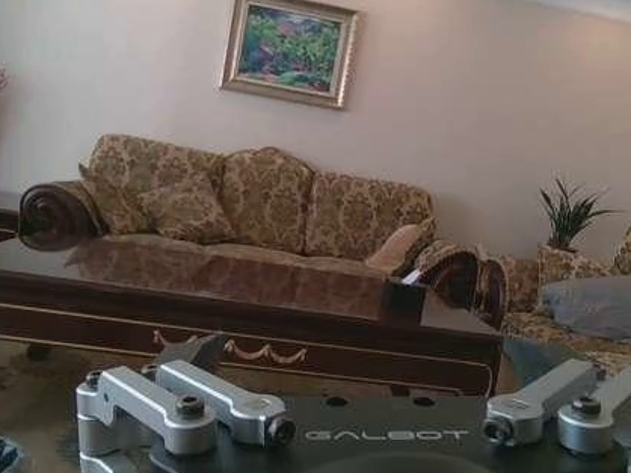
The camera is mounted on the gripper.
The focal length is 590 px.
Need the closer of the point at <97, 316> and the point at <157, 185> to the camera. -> the point at <97, 316>
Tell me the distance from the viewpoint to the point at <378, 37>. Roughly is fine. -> 3.8 m
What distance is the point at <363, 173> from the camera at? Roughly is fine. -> 3.9 m
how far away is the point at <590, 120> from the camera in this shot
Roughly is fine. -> 4.0 m
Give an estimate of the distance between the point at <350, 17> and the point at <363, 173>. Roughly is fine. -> 1.0 m
